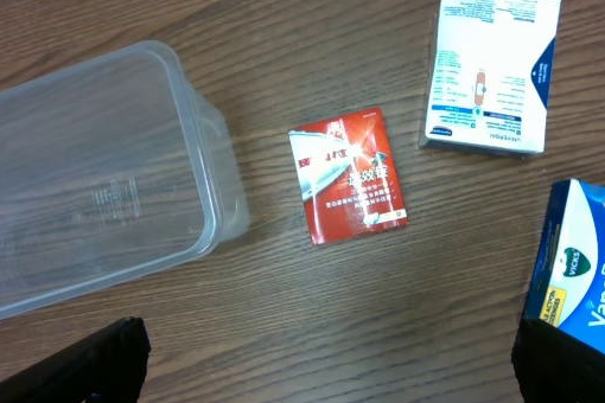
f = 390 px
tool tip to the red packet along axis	18.5 cm
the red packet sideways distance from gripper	right: 1.6 cm
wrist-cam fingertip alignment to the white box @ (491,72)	right: 11.3 cm and up: 4.1 cm
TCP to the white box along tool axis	20.3 cm
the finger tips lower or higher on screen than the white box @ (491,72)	lower
